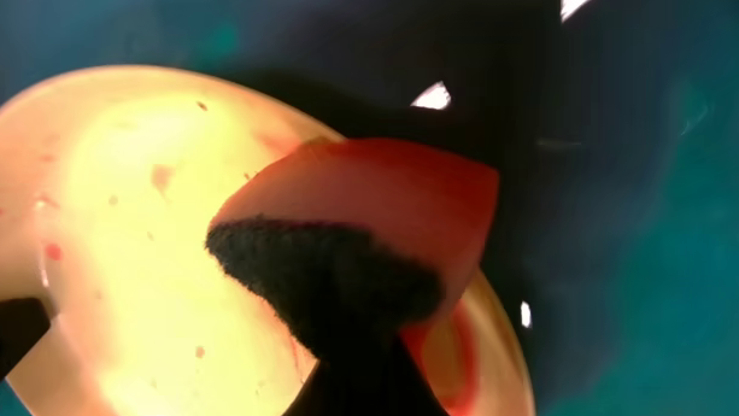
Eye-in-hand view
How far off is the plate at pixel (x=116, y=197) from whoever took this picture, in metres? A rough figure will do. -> The distance between the lens and the plate at pixel (x=116, y=197) is 0.12 m.
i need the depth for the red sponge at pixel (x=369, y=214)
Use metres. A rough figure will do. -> The camera's distance to the red sponge at pixel (x=369, y=214) comes out to 0.08 m.
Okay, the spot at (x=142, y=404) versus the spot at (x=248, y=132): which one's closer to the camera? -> Between the spot at (x=248, y=132) and the spot at (x=142, y=404), the nearer to the camera turns out to be the spot at (x=248, y=132).
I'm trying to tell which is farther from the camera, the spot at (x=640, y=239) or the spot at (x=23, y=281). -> Of the spot at (x=640, y=239) and the spot at (x=23, y=281), the one farther from the camera is the spot at (x=23, y=281).
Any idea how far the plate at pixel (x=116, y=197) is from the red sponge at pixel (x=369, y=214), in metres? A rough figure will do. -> The estimated distance from the red sponge at pixel (x=369, y=214) to the plate at pixel (x=116, y=197) is 0.09 m.
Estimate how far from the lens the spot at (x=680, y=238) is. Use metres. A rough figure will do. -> Relative to the camera, the spot at (x=680, y=238) sits at a depth of 0.09 m.
